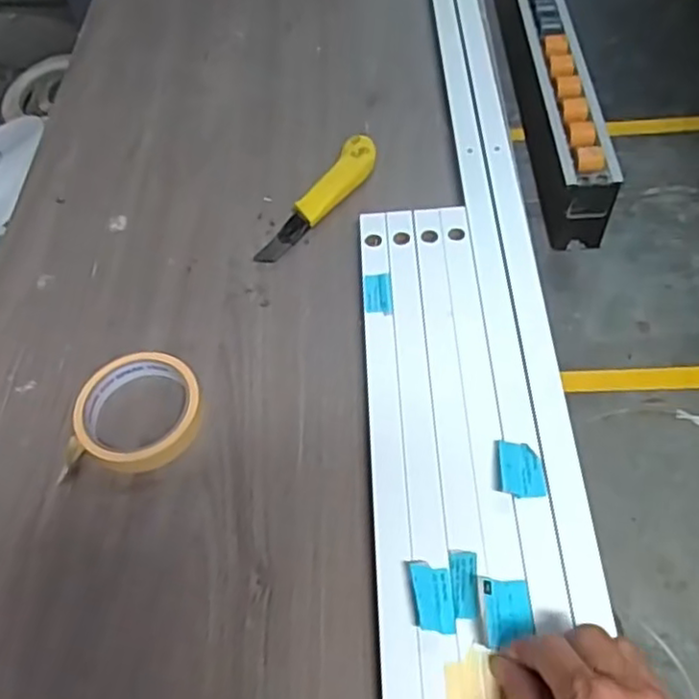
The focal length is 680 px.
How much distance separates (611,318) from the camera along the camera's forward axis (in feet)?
5.256

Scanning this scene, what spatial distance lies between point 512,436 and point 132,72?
0.611 meters

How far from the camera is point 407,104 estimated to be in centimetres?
71.2

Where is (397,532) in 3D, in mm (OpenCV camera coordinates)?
(31, 120, 449)

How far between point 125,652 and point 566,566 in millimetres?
284

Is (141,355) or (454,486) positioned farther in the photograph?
(141,355)

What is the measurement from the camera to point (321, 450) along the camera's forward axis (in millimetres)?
505

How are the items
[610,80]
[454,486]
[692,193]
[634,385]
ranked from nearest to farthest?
[454,486] → [634,385] → [692,193] → [610,80]

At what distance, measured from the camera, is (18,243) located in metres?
0.656

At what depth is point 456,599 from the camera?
1.378 feet

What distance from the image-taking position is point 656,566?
131.6cm

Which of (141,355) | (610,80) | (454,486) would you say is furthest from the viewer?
(610,80)

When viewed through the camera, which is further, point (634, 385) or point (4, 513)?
point (634, 385)

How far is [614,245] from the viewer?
1729mm

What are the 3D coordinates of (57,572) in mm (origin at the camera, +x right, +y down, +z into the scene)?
(-199, 152, 464)

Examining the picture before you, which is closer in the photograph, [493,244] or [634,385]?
[493,244]

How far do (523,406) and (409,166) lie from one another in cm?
28.3

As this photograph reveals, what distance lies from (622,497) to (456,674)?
3.643ft

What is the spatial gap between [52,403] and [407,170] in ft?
1.252

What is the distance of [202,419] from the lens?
52.5 centimetres

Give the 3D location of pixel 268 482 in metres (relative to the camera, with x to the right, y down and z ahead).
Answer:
(-0.059, 0.096, 0.495)

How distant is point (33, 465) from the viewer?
0.521 m

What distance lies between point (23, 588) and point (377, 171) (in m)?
0.462
